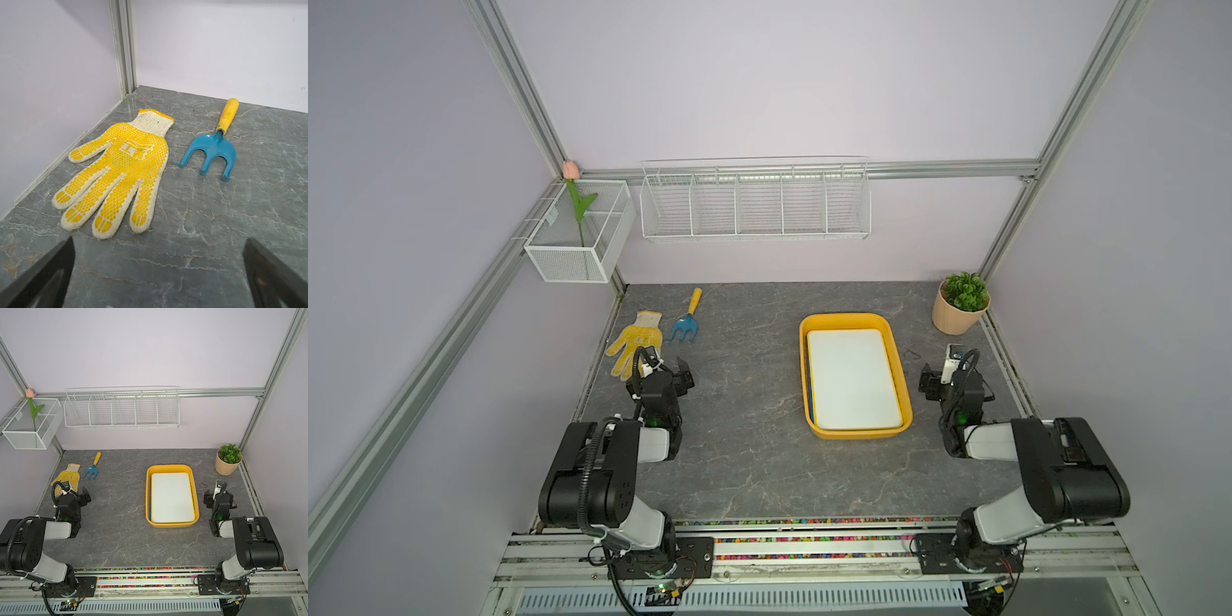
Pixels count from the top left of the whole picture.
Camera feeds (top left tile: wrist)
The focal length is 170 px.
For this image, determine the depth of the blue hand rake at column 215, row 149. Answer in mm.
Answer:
About 274 mm
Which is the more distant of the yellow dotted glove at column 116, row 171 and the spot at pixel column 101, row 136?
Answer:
The spot at pixel column 101, row 136
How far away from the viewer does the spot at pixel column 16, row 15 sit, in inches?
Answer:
About 8.8 in
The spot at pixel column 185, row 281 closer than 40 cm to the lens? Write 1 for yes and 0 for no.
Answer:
1
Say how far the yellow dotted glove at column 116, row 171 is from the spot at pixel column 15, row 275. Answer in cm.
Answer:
About 14.5 cm
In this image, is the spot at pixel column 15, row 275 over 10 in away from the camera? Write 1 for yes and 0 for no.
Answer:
0
